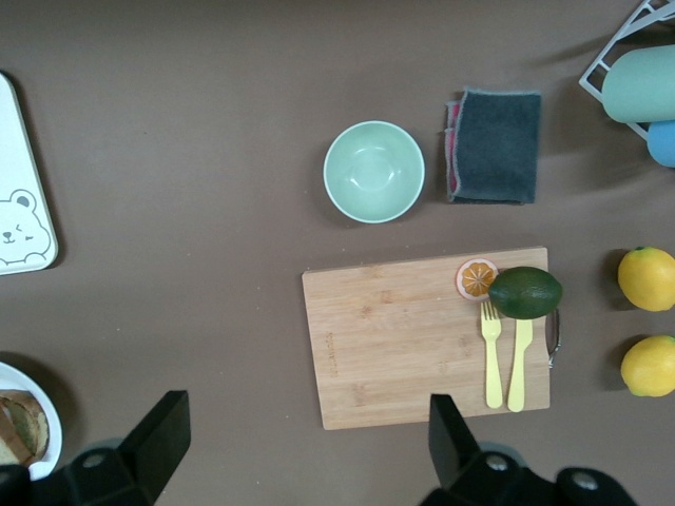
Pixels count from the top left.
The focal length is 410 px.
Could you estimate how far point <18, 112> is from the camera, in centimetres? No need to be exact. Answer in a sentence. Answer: The distance between the lens and point <18, 112> is 53 cm.
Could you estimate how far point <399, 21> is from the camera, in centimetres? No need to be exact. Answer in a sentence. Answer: The distance between the lens and point <399, 21> is 50 cm.
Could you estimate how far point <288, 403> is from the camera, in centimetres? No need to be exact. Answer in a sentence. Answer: The distance between the lens and point <288, 403> is 60 cm.
